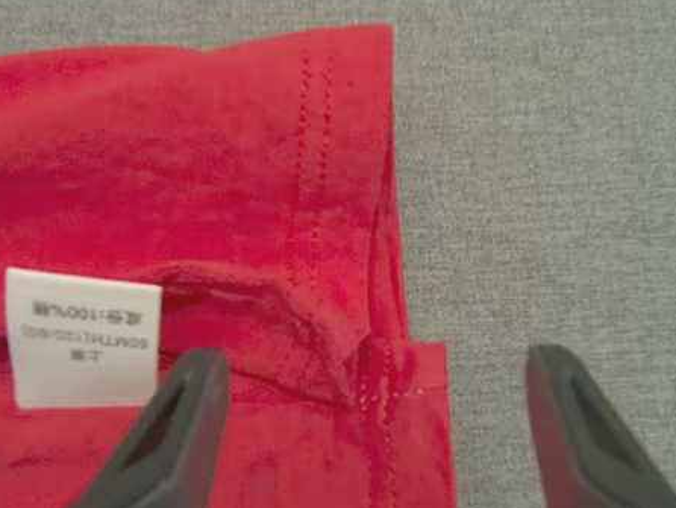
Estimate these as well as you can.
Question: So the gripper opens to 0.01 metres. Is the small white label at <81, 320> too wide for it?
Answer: Yes

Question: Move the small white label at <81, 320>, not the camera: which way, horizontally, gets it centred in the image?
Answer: Right

